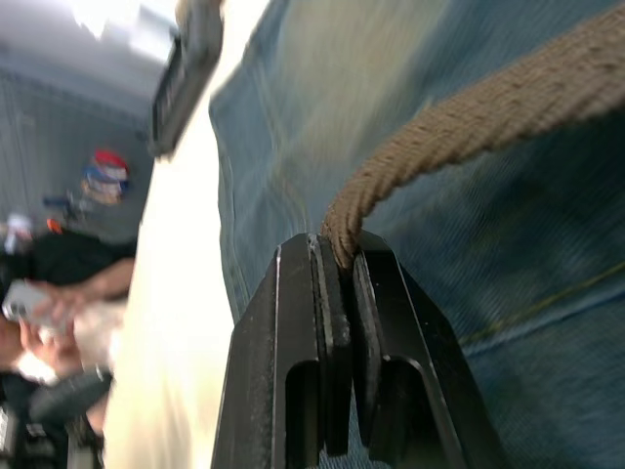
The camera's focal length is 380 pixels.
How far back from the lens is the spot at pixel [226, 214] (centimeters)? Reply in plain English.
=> The depth of the spot at pixel [226, 214] is 29 centimeters.
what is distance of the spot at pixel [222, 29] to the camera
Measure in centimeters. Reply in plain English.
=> The distance between the lens and the spot at pixel [222, 29] is 46 centimeters.
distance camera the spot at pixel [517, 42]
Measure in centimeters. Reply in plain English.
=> The estimated depth of the spot at pixel [517, 42] from the camera is 10 centimeters.
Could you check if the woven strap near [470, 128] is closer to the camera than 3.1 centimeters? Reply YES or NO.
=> NO
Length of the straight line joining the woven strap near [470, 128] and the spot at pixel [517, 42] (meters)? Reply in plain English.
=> A string stretched from the woven strap near [470, 128] to the spot at pixel [517, 42] would measure 0.05 meters.
